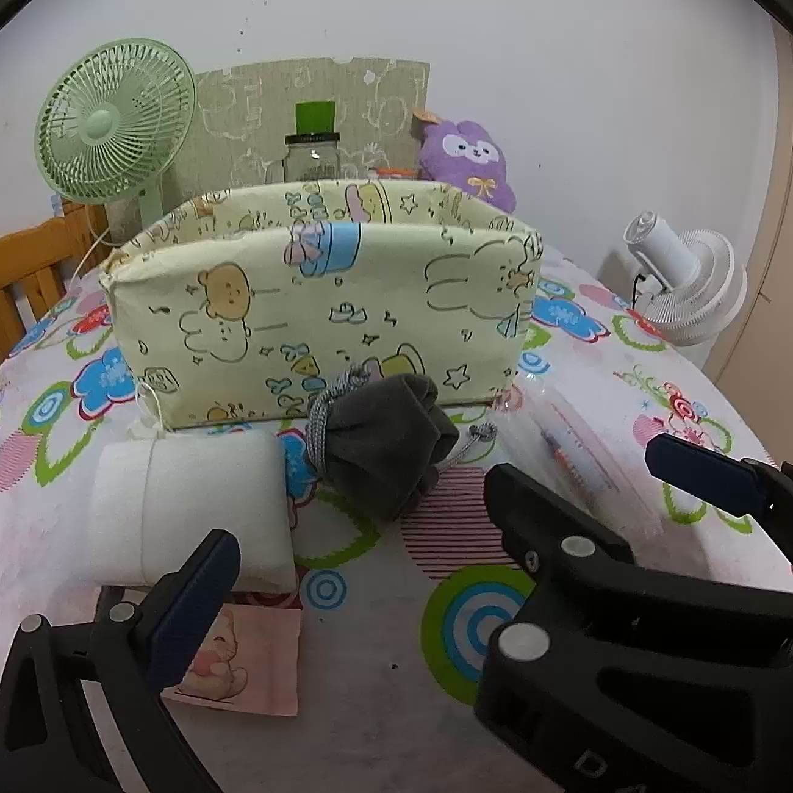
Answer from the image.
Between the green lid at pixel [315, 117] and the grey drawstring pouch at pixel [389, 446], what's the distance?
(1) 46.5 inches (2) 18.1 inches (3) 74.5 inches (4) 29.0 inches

2

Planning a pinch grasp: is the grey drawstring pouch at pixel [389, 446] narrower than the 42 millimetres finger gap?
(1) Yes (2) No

2

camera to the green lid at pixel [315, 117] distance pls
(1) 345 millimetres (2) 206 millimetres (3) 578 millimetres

1

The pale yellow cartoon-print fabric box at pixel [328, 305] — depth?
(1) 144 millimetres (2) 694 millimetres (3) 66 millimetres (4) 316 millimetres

1

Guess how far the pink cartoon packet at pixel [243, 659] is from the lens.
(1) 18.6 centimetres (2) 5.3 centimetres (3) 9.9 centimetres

3

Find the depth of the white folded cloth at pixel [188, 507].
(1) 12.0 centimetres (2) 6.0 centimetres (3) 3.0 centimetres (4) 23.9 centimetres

1

